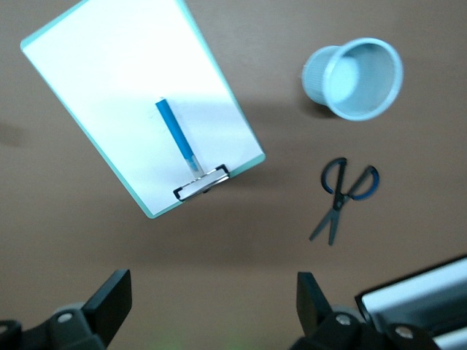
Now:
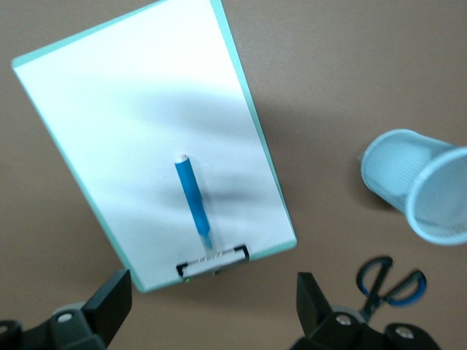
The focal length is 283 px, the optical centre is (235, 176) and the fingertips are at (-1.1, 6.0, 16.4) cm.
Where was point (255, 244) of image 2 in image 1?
[231, 162]
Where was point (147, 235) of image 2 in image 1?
[146, 169]
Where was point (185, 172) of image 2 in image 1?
[164, 110]
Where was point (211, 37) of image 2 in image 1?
out of view
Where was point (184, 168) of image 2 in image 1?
[163, 106]
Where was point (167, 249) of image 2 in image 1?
[164, 179]
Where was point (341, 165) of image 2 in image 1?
[287, 86]
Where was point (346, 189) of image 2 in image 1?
[295, 104]
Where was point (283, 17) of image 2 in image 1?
out of view
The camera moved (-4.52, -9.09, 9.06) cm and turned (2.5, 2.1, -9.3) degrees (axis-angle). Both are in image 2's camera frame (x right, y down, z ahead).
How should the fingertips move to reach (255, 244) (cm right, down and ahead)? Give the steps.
Same point in image 1: (231, 162)
Lens distortion: small
With the camera's turn undone = (231, 162) rotated by (-2.5, -2.1, 9.3) degrees = (222, 173)
Disparity in y = 173 − 244 = -71 px
Pixels from centre = 173 − 176 = -3 px
Depth = (focal length × move down − pixels from centre × move ahead) ÷ disparity = (283 × (-9.09) − (-3) × 9.06) ÷ (-71) = (-2572.47 − (-27.18)) ÷ (-71) = -2545.29 ÷ (-71) = 35.8 cm
Right of the camera = (x − centre x) × depth ÷ focal length = (255 − 235) × 35.8 ÷ 283 = 2.5 cm
Down from the camera = (y − centre y) × depth ÷ focal length = (244 − 176) × 35.8 ÷ 283 = 8.6 cm
Offset = (right, down, depth) − fingertips = (2.5, 8.6, 35.8) − (-1.1, 6.0, 16.4) = (3.6, 2.6, 19.4) cm
Is that point where the fingertips would close? no
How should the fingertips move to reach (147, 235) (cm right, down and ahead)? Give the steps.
Same point in image 1: (146, 169)
Lens distortion: small
With the camera's turn undone = (146, 169) rotated by (-2.5, -2.1, 9.3) degrees = (136, 166)
Disparity in y = 166 − 235 = -69 px
Pixels from centre = 166 − 176 = -10 px
Depth = (focal length × move down − pixels from centre × move ahead) ÷ disparity = (283 × (-9.09) − (-10) × 9.06) ÷ (-69) = (-2572.47 − (-90.6)) ÷ (-69) = -2481.87 ÷ (-69) = 36.0 cm
Right of the camera = (x − centre x) × depth ÷ focal length = (147 − 235) × 36.0 ÷ 283 = -11.2 cm
Down from the camera = (y − centre y) × depth ÷ focal length = (235 − 176) × 36.0 ÷ 283 = 7.5 cm
Offset = (right, down, depth) − fingertips = (-11.2, 7.5, 36.0) − (-1.1, 6.0, 16.4) = (-10.1, 1.5, 19.6) cm
Is that point where the fingertips would close? no
